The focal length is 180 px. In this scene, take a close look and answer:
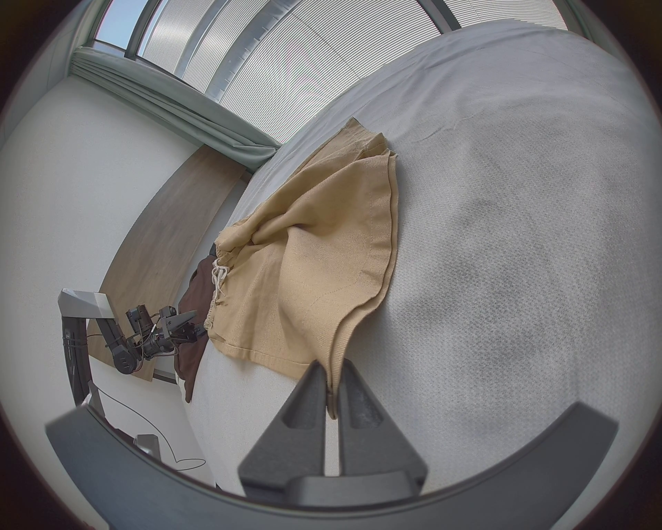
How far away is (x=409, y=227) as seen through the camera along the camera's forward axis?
0.12 metres

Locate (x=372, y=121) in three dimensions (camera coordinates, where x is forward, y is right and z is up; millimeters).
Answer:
(251, 72, 245)

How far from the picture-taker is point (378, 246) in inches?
4.87

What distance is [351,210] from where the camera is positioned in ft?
0.49

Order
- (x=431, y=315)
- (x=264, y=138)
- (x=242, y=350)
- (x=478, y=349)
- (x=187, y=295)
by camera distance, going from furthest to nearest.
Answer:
(x=264, y=138), (x=187, y=295), (x=242, y=350), (x=431, y=315), (x=478, y=349)

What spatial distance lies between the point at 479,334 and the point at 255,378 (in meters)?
0.21

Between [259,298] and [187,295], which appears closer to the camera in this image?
[259,298]

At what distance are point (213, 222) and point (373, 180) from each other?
115.8 centimetres

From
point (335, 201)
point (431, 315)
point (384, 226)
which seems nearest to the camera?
point (431, 315)

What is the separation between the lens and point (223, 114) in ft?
2.71

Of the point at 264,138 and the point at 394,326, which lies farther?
the point at 264,138

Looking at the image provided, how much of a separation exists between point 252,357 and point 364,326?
0.14 m

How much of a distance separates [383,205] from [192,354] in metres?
0.53

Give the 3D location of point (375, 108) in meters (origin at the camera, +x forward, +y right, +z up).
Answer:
(0.274, 0.089, 0.308)

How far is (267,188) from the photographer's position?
21.49 inches

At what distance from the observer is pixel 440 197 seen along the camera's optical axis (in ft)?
0.36

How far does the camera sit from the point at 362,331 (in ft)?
0.36

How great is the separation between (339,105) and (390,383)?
0.81m

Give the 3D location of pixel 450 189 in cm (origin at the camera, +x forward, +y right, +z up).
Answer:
(10.5, 8.4, 5.3)

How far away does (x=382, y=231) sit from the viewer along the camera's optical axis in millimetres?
124

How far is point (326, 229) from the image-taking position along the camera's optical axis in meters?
0.17

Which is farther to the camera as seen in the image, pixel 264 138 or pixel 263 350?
pixel 264 138

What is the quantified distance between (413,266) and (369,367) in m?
0.07
